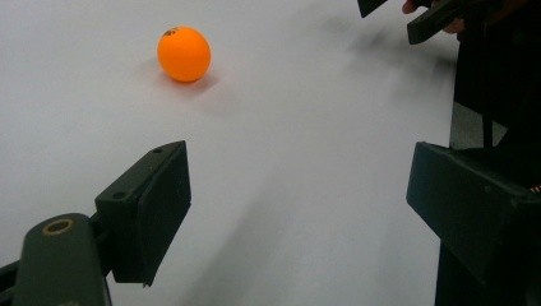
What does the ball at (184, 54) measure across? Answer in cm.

Something like 3.9 centimeters.

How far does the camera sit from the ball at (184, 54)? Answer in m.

Around 0.200 meters.

